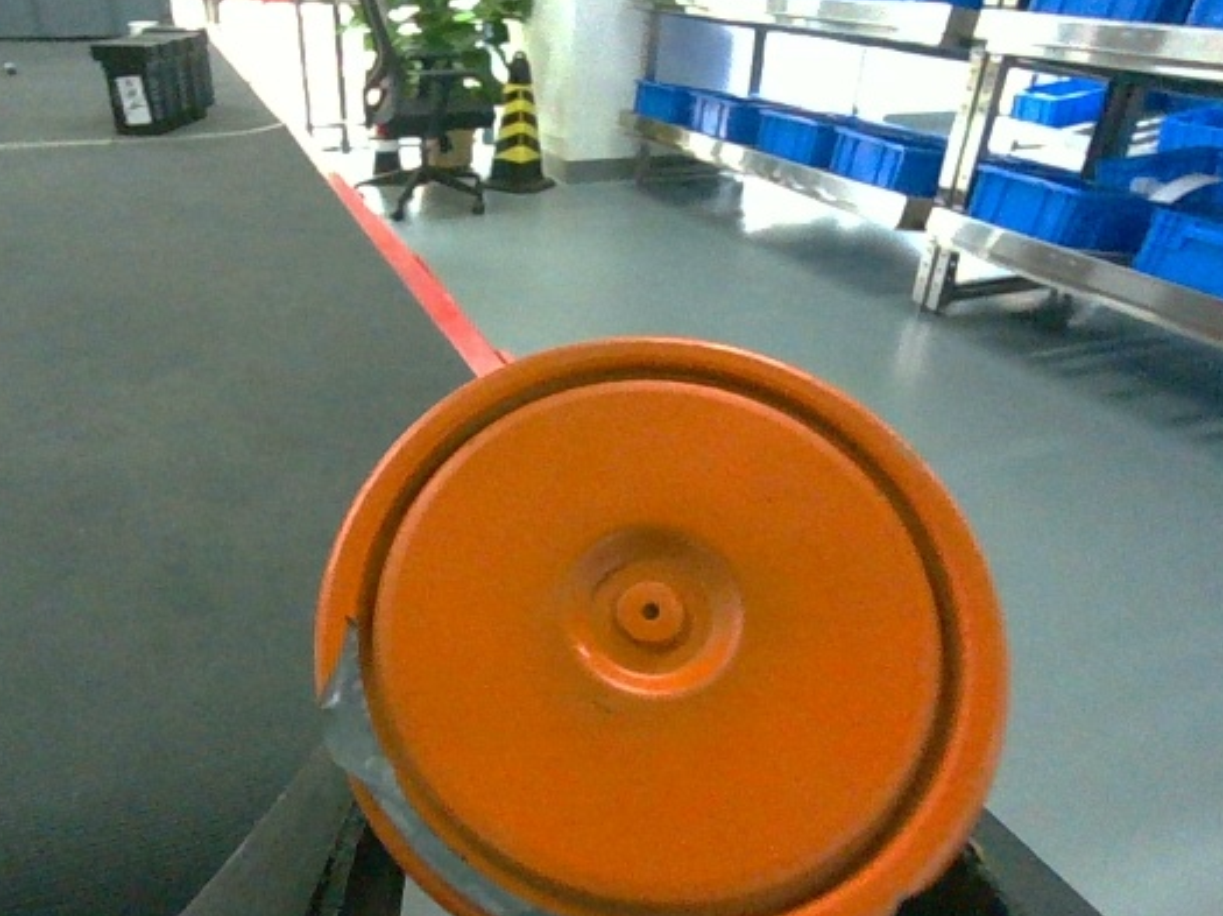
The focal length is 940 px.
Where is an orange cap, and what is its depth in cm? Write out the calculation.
Location: (674, 611)
Opposite edges: (342, 527), (995, 756)
Size in pixels = √((995 − 342)² + (756 − 527)²) = 692 px
Physical size ≈ 4.9 cm
Distance from the camera = focal length × physical size ÷ size in pixels = 940 × 4.9 ÷ 692 = 6.7 cm
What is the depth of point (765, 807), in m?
0.066
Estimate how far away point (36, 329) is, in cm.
77.8
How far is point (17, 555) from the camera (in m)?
0.492
